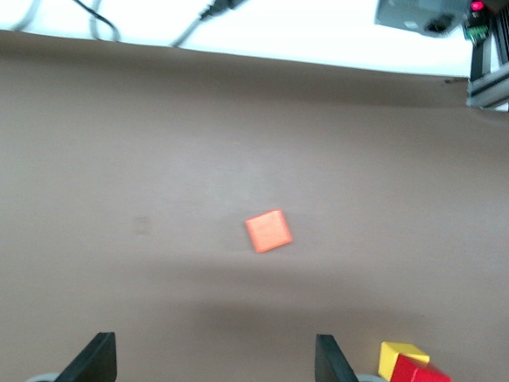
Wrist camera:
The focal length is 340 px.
Question: How far must you still advance to be level with the yellow cube at (391, 350)? Round it.
Answer: ~32 centimeters

Question: need to line the fingers up with the red block at (416, 380), which way, left or right?
Answer: right

Question: Q: in the gripper's own frame, how should the end effector translate to align with the orange cube at (268, 232)? Round it.
Answer: 5 centimeters to the right, then 1 centimeter up

Question: Looking at the gripper, is the yellow cube at (391, 350) off to its left or its right?
Answer: right

Question: Please report the distance between the lens and the red block at (416, 380). Round it.
Answer: ~42 centimeters

Question: Distance from the jaw tips to the orange cube at (268, 232) along the approach axis? Round it.
Answer: ~32 centimeters

